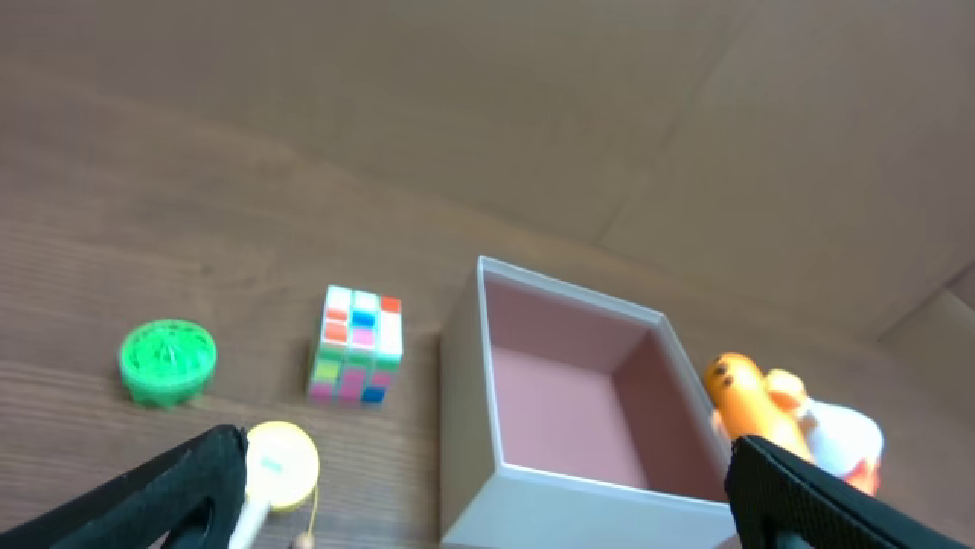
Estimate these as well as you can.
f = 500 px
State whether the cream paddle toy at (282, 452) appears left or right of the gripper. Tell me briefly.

Left, as far as I can tell.

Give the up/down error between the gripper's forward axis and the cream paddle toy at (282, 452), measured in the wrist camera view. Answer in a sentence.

I'd say 5.9 in down.

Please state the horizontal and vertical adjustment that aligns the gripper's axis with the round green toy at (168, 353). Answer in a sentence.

It's 7.8 in left and 4.1 in down in the gripper's frame.

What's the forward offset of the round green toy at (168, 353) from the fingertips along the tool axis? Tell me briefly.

7.1 in along the approach axis.

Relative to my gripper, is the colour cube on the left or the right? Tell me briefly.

Should be left.

